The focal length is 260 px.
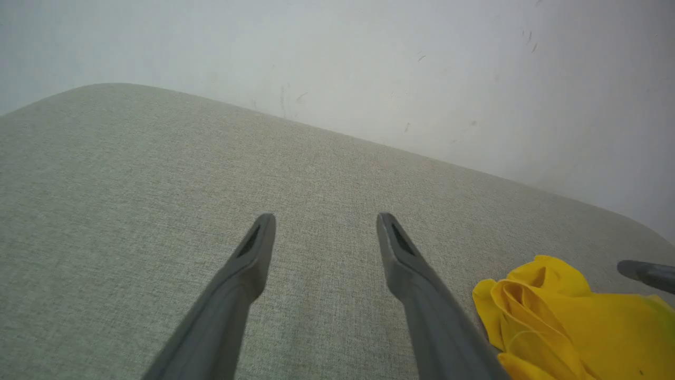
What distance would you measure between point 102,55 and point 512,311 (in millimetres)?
771

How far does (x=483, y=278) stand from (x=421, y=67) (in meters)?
0.39

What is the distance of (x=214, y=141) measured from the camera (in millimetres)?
299

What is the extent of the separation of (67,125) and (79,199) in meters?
0.15

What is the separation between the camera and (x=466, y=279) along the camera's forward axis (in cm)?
21.6

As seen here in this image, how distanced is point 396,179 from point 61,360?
1.014ft

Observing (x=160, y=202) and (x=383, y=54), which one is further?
(x=383, y=54)

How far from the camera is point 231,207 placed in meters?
0.22

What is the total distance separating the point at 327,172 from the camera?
0.30 metres

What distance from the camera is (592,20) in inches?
16.09

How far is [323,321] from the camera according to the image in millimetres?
166

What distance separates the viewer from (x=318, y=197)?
0.26 meters

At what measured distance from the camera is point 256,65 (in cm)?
50.5

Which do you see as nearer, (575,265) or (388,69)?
(575,265)

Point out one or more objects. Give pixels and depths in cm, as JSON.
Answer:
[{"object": "garment", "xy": [569, 316], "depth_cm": 16.6}, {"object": "pale wall", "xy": [369, 64], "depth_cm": 48.4}]

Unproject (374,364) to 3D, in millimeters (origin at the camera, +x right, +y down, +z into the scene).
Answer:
(23, 108, 155)

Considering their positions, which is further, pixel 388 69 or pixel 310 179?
pixel 388 69

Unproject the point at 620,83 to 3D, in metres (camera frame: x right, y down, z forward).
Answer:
(0.533, -0.188, 0.458)
